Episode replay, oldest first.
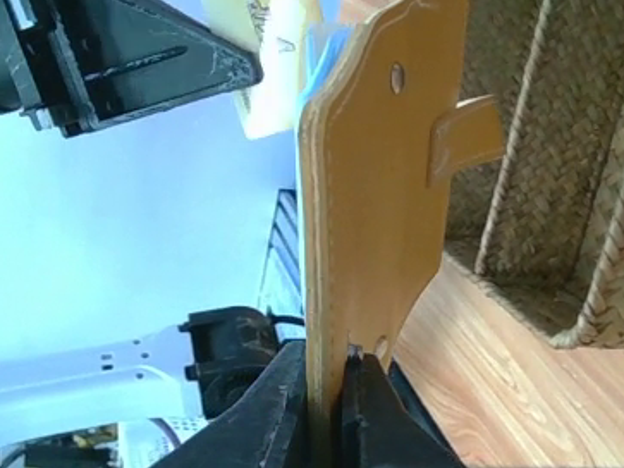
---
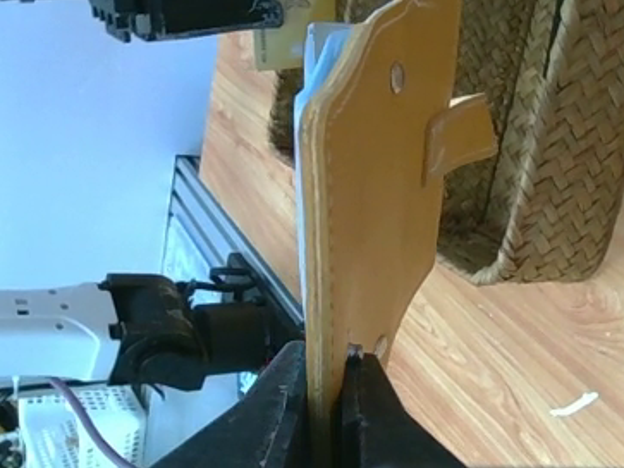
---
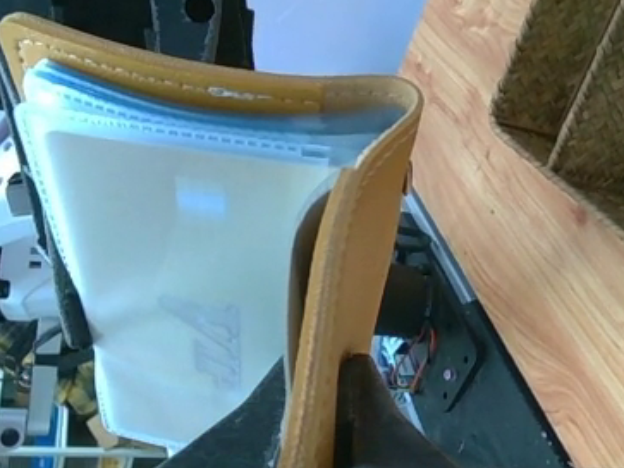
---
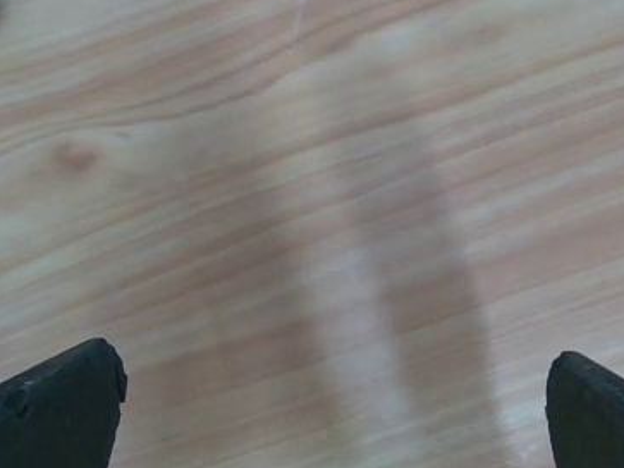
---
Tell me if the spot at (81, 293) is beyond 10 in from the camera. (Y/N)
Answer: N
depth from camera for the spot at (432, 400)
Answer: 7.3 in
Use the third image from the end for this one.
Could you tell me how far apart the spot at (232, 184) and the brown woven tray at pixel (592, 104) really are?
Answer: 19.2 in
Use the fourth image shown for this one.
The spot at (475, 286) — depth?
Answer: 7.4 in
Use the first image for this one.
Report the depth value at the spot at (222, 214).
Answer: 35.4 in
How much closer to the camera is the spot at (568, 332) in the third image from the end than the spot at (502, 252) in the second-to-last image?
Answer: 7.6 in
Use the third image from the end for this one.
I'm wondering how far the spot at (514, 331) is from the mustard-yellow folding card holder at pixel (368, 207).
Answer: 11.1 in
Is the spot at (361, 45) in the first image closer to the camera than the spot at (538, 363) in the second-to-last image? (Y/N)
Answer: Y
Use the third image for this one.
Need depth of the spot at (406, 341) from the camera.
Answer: 25.2 in
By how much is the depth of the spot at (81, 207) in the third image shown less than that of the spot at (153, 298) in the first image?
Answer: 30.6 in
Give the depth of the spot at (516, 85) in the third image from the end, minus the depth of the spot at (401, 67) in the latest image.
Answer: 7.6 in
